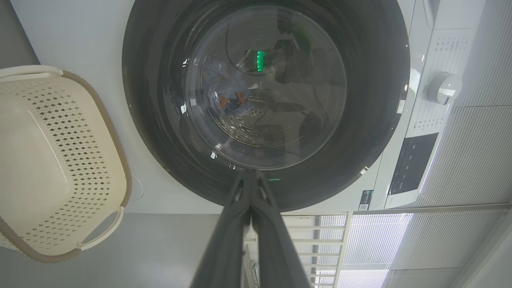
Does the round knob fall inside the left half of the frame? No.
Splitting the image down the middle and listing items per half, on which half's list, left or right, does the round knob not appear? Left.
